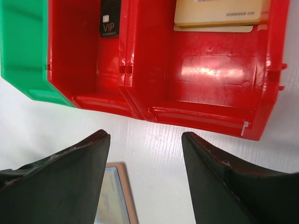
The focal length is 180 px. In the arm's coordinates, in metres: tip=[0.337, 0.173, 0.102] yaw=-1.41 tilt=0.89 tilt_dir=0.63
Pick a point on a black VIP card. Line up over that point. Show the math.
Black VIP card: pixel (110, 19)
Spot straight below the gripper: (172, 122)
Error right in the picture ≈ -0.106 m
Error up in the picture ≈ 0.136 m
Picture right, in the arm's axes = (cos(yaw), sin(yaw)) = (cos(-1.41), sin(-1.41)) = (0.160, -0.987)
Picture up, in the arm's axes = (-sin(yaw), cos(yaw)) = (0.987, 0.160)
Move = error right × picture right + error up × picture up = -0.106 × (0.160, -0.987) + 0.136 × (0.987, 0.160) = (0.117, 0.126) m
Goal = tip + move = (0.337, 0.173) + (0.117, 0.126) = (0.454, 0.299) m
Length of the move = √(0.117² + 0.126²) = 0.172 m
Lined up already (within 0.02 m)? 0.172 ≥ 0.02, so no
